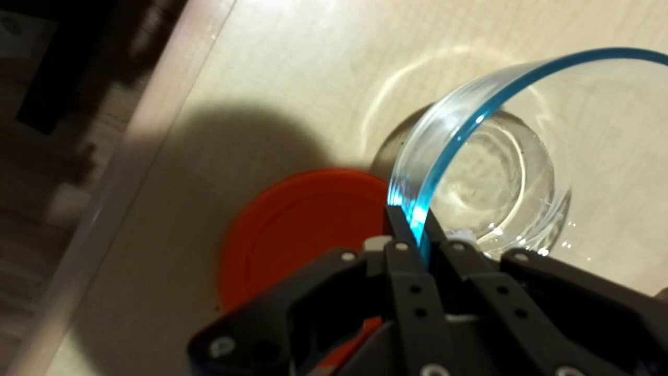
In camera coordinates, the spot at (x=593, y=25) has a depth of 26.2 centimeters.
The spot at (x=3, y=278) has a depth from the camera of 109.5 centimeters.
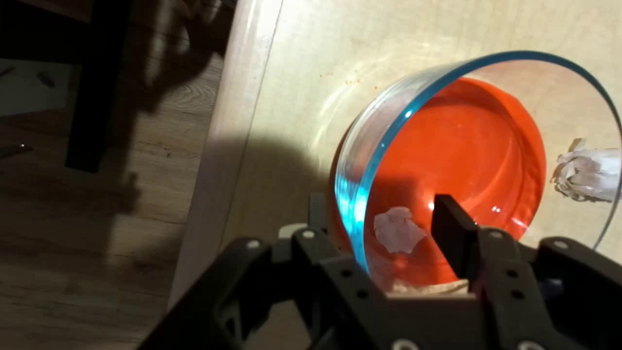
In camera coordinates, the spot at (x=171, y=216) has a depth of 109.2 centimeters.
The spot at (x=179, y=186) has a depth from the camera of 106.8 centimeters.
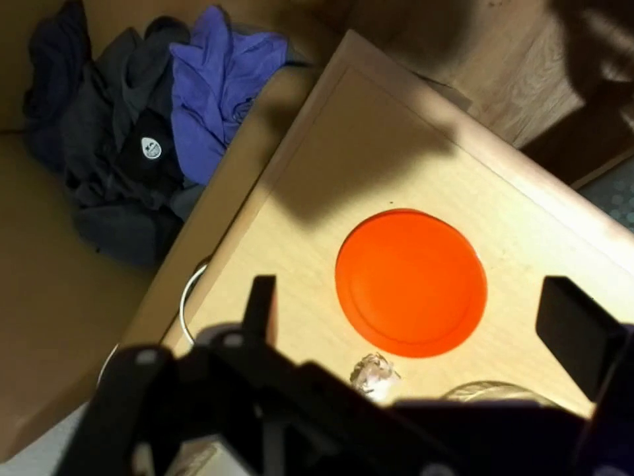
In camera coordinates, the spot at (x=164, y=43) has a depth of 79.2 centimeters.
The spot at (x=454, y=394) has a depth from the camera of 51.0 centimeters.
